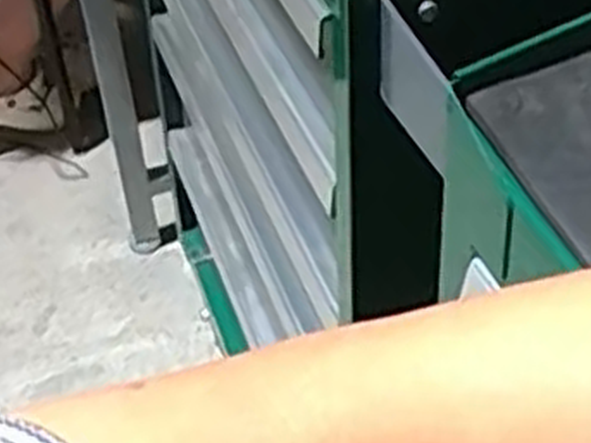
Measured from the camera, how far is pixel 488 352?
0.709 ft

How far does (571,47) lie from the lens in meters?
0.38

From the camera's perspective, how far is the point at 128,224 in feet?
5.33

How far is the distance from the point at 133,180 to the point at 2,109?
0.35 m

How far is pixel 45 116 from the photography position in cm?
185.9

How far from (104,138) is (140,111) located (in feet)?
0.76

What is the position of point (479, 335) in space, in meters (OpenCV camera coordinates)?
(0.039, 0.024, 0.220)

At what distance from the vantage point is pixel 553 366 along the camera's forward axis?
0.21 m

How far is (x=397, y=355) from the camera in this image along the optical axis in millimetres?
217

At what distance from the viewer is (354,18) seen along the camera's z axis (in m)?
0.47

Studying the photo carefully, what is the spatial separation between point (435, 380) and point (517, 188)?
0.13 m

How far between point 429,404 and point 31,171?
67.95 inches

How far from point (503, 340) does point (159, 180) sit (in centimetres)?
137.8

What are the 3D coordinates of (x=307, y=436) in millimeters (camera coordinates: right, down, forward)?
(3, 43, 212)

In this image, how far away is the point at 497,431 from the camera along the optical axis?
20.8 centimetres

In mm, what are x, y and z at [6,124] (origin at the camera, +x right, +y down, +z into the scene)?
(-499, -168, 1840)

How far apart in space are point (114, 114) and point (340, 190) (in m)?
1.10

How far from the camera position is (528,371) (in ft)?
0.69
